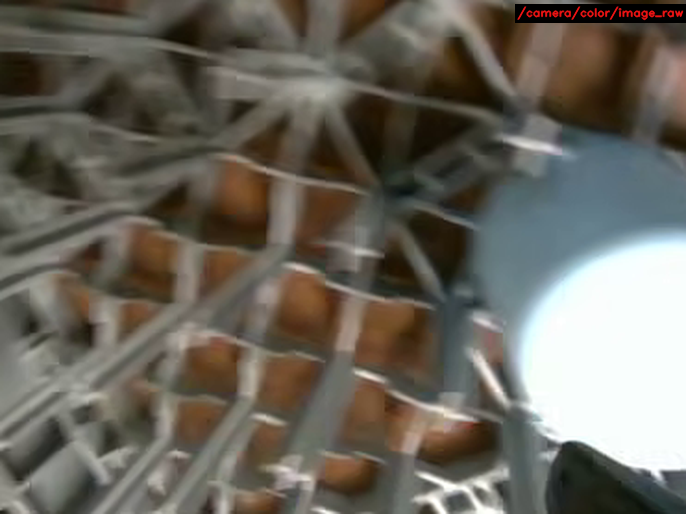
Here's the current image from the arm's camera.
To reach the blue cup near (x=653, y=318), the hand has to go right.
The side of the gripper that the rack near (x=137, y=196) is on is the left.
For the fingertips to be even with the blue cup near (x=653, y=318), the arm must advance 48 mm.
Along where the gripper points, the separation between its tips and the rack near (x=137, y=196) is 187 mm.
